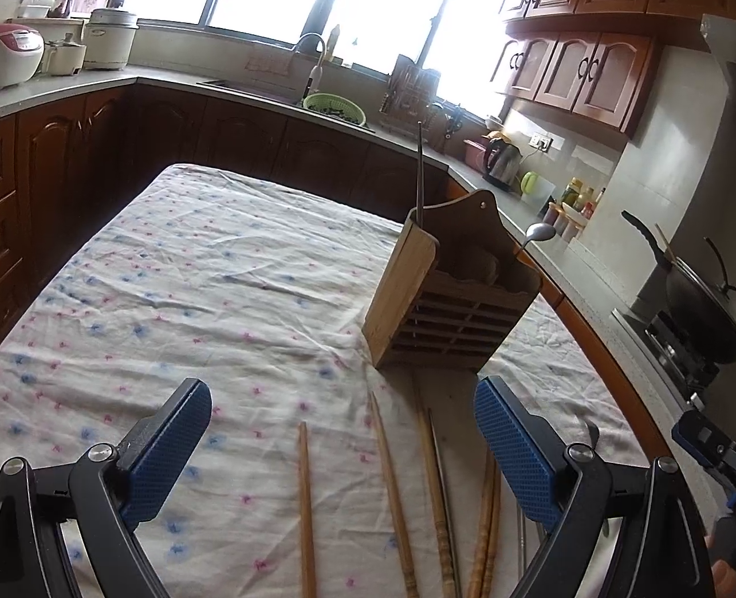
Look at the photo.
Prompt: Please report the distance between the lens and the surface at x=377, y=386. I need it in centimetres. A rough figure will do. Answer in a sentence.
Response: It's about 33 centimetres away.

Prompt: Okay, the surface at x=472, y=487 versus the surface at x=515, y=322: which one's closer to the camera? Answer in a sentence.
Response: The surface at x=472, y=487 is nearer.

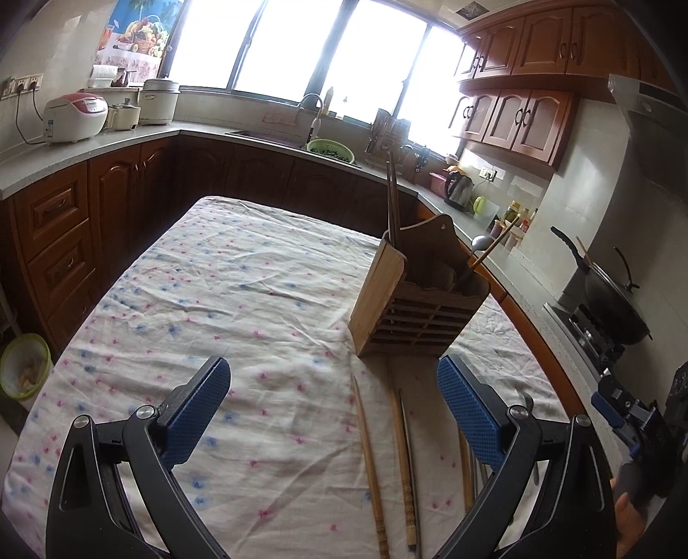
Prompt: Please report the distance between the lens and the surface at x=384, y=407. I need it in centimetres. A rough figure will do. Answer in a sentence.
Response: It's about 27 centimetres away.

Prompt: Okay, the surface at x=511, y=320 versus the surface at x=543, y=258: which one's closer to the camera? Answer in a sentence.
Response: The surface at x=511, y=320 is nearer.

